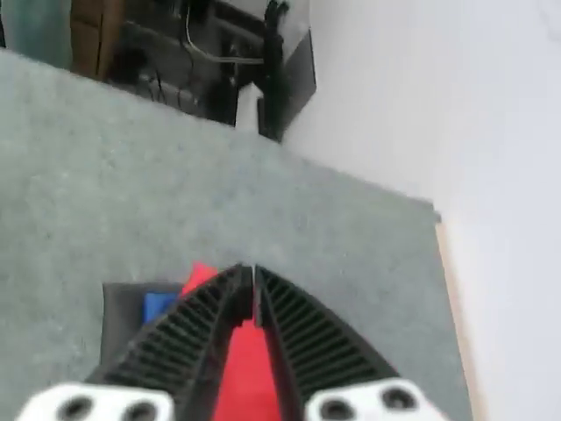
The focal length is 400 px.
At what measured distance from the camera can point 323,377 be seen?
3.33 inches

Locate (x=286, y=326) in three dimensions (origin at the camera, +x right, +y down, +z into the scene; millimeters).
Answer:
(3, 30, 98)

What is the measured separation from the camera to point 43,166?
0.361m

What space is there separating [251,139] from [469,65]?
0.370 meters

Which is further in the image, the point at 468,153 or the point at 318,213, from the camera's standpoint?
the point at 468,153

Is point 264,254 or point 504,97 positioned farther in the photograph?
point 504,97

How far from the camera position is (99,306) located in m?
0.333

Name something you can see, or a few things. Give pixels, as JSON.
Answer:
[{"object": "red shirt", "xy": [246, 368]}]

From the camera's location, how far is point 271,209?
0.446m

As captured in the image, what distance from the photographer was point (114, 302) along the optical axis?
1.071 feet

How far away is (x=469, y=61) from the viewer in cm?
60.4

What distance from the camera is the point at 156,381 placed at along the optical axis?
81 millimetres

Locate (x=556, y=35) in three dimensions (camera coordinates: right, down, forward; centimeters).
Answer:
(34.9, -21.1, 49.3)

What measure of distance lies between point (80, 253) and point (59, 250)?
0.016 m

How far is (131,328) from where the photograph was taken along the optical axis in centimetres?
32.4

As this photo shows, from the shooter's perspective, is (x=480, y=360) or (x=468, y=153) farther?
(x=468, y=153)

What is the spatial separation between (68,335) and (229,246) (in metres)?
0.159

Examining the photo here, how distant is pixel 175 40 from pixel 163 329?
163.1 centimetres
